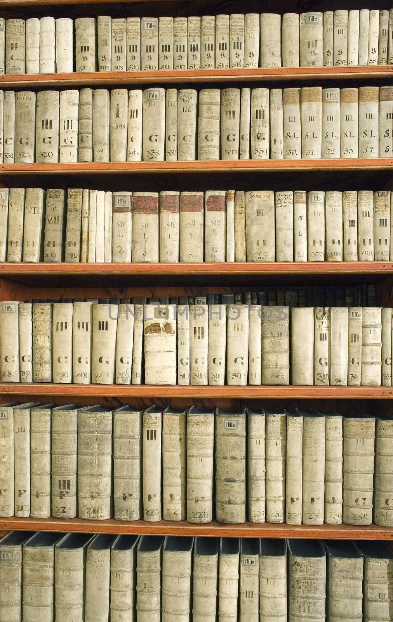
Prompt: Please, the length of the old book at x=64, y=462? (in cm) Roughly is fine. Spell it out.
Response: thirty-three centimetres

Prompt: What's the physical length of the cream colored book spine at x=152, y=463? (in cm) Roughly is fine. Spell it out.
Response: thirty-three centimetres

Prompt: gripper aperture needed for the cream colored book spine at x=152, y=463? (in cm) Roughly is fine. Spell it out.
Response: five centimetres

Prompt: For my lab report, what is the width of the vellum-bound book at x=200, y=465? (in cm) Roughly is fine. Spell it out.
Response: seven centimetres

Prompt: Can the hand, opened 20 centimetres, get around the old book at x=64, y=462? Write 1 for yes and 0 for no.
Response: 1

Prompt: how long the vellum-bound book at x=200, y=465 is? (in cm) Roughly is fine. Spell it out.
Response: thirty-two centimetres

Prompt: How much is the distance from the cream colored book spine at x=152, y=463 to the old book at x=64, y=462? (in cm) Roughly is fine. Spell it out.
Response: twenty-six centimetres

